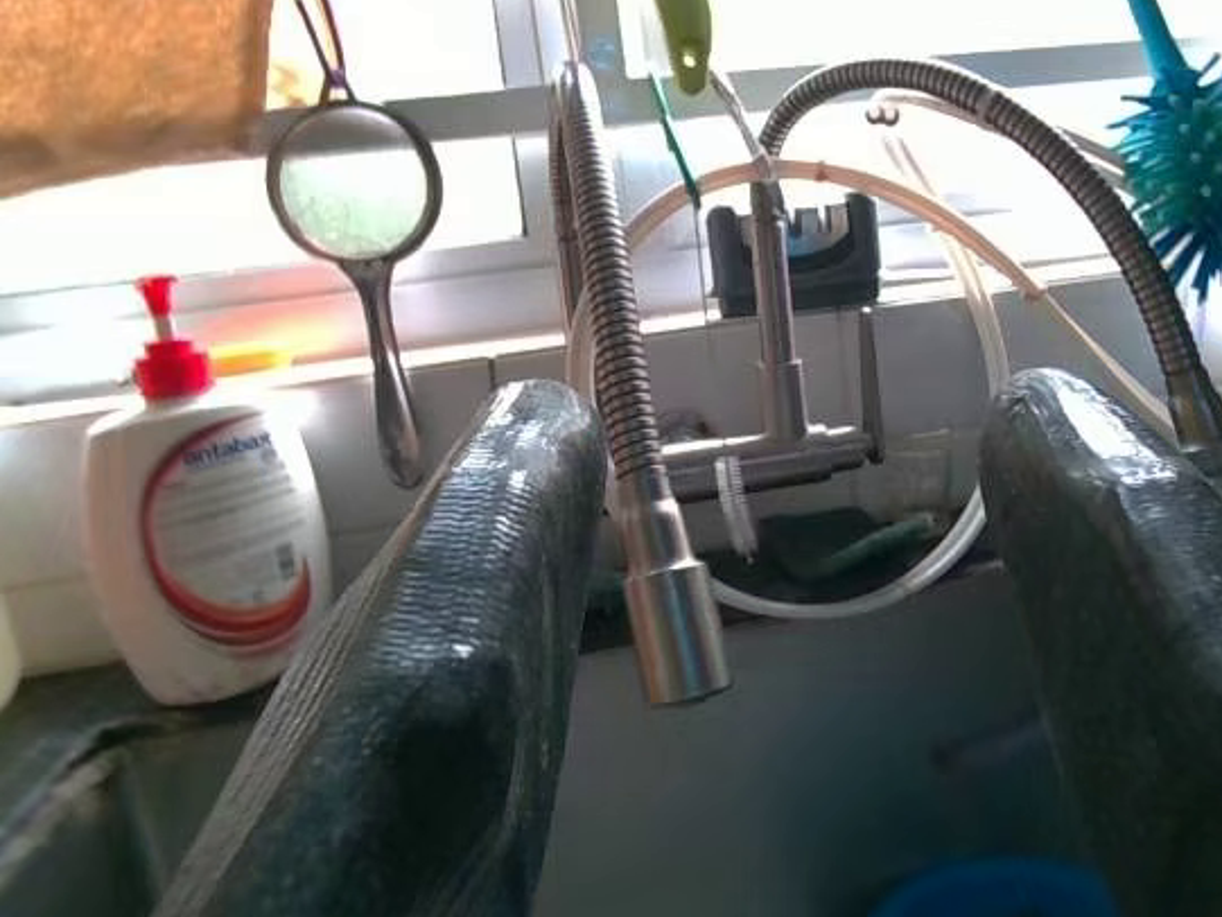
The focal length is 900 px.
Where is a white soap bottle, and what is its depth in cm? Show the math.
Position in the image: (206, 556)
Opposite edges: (167, 278), (227, 698)
Apparent size = √((227 - 167)² + (698 - 278)²) = 424 px
Actual size ≈ 18.7 cm
Depth = focal length · actual size / apparent size = 900 · 18.7 / 424 = 39.7 cm
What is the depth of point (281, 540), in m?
0.41
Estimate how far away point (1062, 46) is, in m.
0.51
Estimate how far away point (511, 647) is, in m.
0.06
